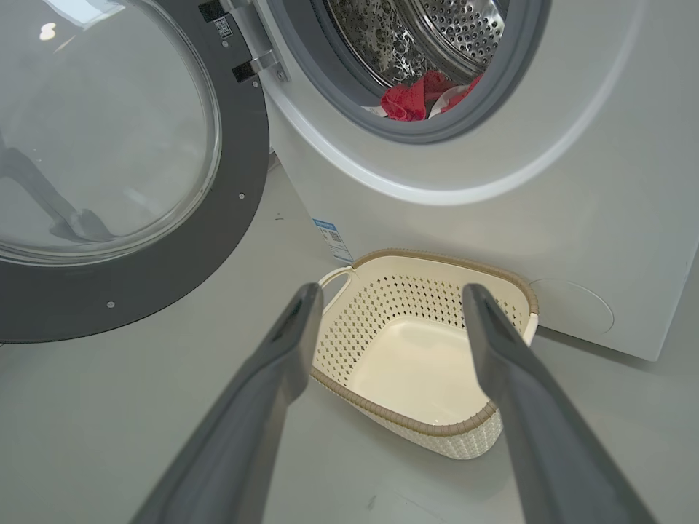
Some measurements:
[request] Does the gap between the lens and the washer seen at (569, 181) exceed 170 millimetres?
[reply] Yes.
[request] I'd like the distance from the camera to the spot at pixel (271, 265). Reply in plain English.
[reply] 920 millimetres, roughly.
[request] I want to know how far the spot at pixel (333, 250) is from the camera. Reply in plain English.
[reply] Depth: 741 millimetres.
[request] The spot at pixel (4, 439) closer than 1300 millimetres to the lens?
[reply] Yes.
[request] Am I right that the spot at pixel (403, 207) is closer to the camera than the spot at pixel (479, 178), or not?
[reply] No.
